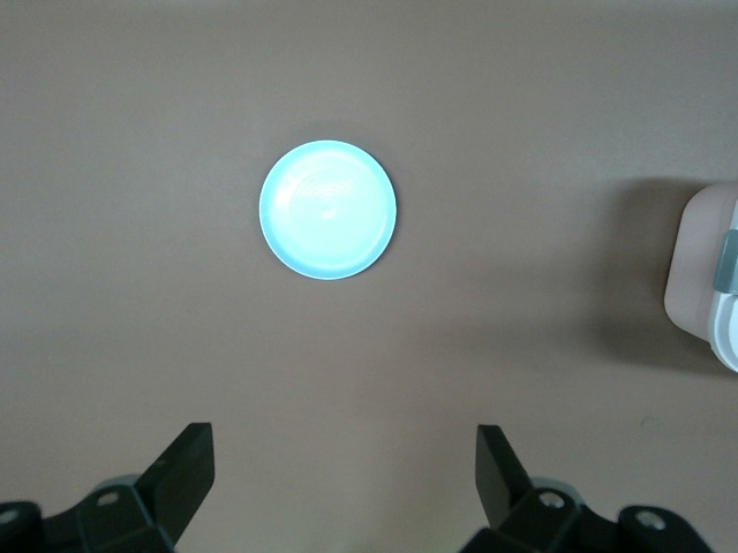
- estimated depth of pixel (572, 169): 594 millimeters
- distance pixel (293, 62) to the light blue plate at pixel (328, 211): 202 millimeters
- estimated depth of the light blue plate at pixel (328, 211): 611 millimeters
- camera depth of pixel (293, 62): 592 millimeters
- direct distance pixel (572, 169)–pixel (273, 371): 503 millimeters
- pixel (198, 230) depth from viewpoint: 632 millimeters
